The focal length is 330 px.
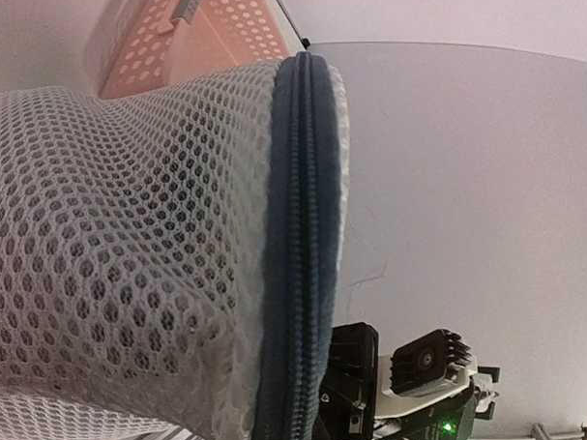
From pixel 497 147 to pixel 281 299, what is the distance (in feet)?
2.79

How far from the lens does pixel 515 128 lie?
695 mm

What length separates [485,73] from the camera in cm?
72.1

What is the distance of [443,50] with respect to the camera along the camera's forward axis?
0.76 m

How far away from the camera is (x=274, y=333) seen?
6.4 centimetres

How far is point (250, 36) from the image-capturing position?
0.39m

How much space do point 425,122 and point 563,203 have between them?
16.73 inches

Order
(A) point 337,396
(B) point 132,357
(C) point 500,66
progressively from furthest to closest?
(C) point 500,66 → (A) point 337,396 → (B) point 132,357

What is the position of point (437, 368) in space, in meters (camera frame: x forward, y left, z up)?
(0.176, -0.089, -0.091)

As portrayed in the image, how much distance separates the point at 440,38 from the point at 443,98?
0.581ft

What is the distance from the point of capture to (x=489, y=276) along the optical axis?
703 mm

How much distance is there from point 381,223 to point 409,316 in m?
0.24

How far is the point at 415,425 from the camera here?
23.1 cm

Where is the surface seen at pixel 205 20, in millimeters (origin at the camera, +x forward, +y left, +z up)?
(355, 109, 252)

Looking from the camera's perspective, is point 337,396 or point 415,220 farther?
point 415,220

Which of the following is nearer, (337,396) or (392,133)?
(337,396)

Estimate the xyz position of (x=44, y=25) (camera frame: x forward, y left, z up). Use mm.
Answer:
(160, 178, 140)

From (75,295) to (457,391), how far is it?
0.710ft

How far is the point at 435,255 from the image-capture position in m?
0.75

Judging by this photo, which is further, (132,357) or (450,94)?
(450,94)

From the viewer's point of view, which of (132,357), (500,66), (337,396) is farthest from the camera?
(500,66)

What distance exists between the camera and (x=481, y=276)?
710 mm

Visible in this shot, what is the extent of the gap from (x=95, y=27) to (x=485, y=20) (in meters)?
0.83
